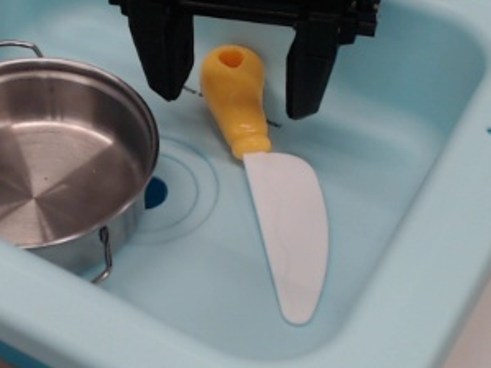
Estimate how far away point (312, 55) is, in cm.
35.7
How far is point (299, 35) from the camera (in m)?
0.353
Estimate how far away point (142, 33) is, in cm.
37.7
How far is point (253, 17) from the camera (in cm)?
36.7
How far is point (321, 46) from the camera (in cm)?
35.3
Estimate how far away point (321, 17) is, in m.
0.347
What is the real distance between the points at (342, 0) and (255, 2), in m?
0.032
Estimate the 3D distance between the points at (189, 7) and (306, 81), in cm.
5.1
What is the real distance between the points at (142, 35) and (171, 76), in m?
0.025
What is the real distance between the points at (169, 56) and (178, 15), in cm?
1.7
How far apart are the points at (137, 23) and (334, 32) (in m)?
0.074
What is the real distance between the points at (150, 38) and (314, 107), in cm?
6.7
